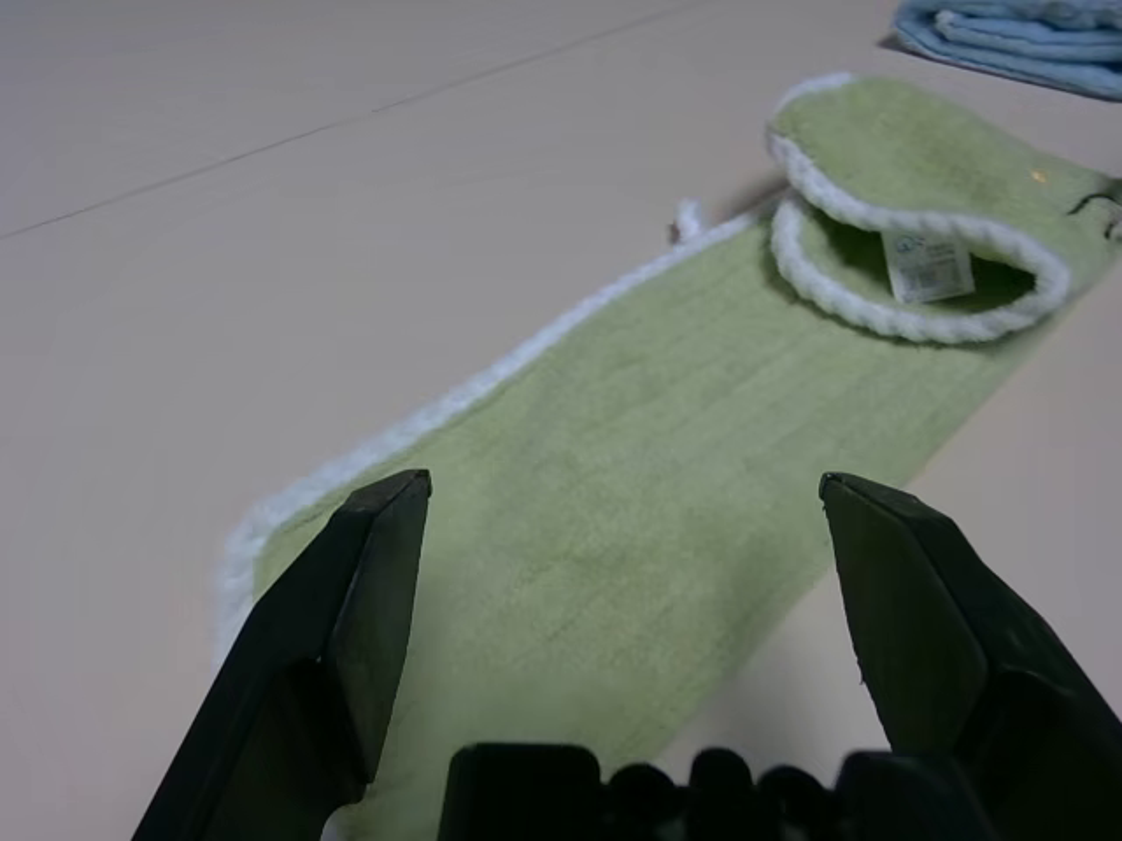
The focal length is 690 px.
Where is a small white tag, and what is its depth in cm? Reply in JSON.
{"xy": [930, 267], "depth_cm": 24.2}
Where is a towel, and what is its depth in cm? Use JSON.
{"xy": [1061, 44], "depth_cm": 39.9}
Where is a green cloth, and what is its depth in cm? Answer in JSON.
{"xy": [628, 526], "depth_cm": 19.3}
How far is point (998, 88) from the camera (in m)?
0.415
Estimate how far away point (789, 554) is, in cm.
19.0
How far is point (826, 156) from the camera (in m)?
0.253
